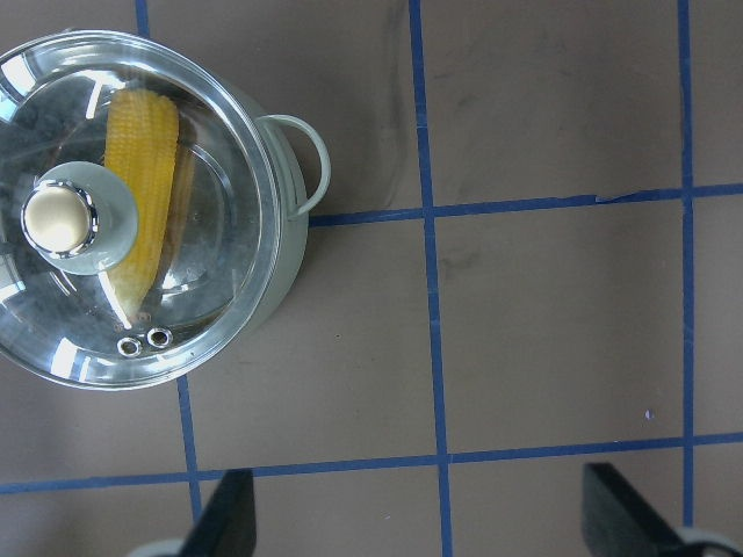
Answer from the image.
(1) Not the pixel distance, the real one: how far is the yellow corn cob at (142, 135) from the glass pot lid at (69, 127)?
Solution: 0.057 meters.
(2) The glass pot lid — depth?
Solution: 0.399 meters.
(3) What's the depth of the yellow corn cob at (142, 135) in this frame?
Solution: 0.396 meters.
